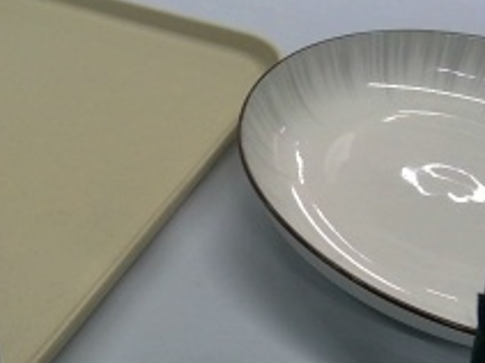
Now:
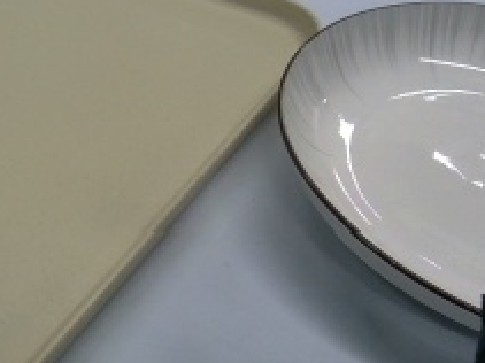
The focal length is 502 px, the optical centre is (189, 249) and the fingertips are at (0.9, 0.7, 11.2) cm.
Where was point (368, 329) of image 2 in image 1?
[340, 343]
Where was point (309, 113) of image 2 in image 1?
[270, 140]
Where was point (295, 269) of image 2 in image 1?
[262, 289]
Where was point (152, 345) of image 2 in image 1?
out of view
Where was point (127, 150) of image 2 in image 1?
[99, 182]
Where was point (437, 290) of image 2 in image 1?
[403, 304]
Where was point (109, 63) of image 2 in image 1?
[81, 100]
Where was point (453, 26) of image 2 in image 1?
[405, 52]
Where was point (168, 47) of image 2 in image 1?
[137, 83]
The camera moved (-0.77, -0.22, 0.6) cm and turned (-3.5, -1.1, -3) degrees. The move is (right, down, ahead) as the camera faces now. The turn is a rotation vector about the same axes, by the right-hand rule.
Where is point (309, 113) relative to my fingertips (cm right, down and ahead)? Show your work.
Same point in image 1: (270, 140)
Lens distortion: small
Without the rotation = (270, 140) rotated by (3.5, 1.1, 3) degrees = (288, 112)
Disparity in x = 288 - 309 = -21 px
Pixels from centre = 288 - 189 = 99 px
Depth = (focal length * move right - pixels from centre * move ahead) / disparity = (502 * (-0.77) - 99 * 0.6) / (-21) = (-386.54 - 59.4) / (-21) = -445.94 / (-21) = 21.2 cm
Right of the camera = (x - centre x) * depth / focal length = (309 - 189) * 21.2 / 502 = 5.1 cm
Down from the camera = (y - centre y) * depth / focal length = (113 - 249) * 21.2 / 502 = -5.7 cm
From the fingertips = (right, down, depth) - fingertips = (5.1, -5.7, 21.2) - (0.9, 0.7, 11.2) = (4.2, -6.4, 10.0) cm
If I closed now, would that point be between the fingertips? no
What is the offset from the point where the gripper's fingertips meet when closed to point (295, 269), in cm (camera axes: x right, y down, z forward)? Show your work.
Same point in image 1: (262, 289)
Lens distortion: small
Without the rotation = (262, 289) rotated by (3.5, 1.1, 3) degrees = (270, 262)
Disparity in x = 270 - 295 = -25 px
Pixels from centre = 270 - 189 = 81 px
Depth = (focal length * move right - pixels from centre * move ahead) / disparity = (502 * (-0.77) - 81 * 0.6) / (-25) = (-386.54 - 48.6) / (-25) = -435.14 / (-25) = 17.4 cm
Right of the camera = (x - centre x) * depth / focal length = (295 - 189) * 17.4 / 502 = 3.7 cm
Down from the camera = (y - centre y) * depth / focal length = (269 - 249) * 17.4 / 502 = 0.7 cm
From the fingertips = (right, down, depth) - fingertips = (3.7, 0.7, 17.4) - (0.9, 0.7, 11.2) = (2.8, 0.0, 6.2) cm
If I closed now, would that point be between the fingertips? no
